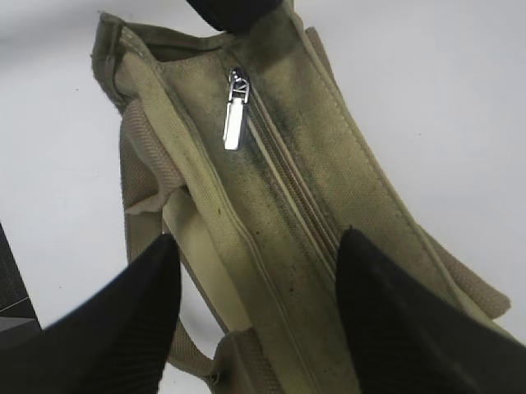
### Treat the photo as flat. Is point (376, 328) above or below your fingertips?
below

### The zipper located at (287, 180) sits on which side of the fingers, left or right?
right

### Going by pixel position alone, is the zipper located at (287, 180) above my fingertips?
yes

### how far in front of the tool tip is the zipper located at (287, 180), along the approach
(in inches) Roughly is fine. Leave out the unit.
3

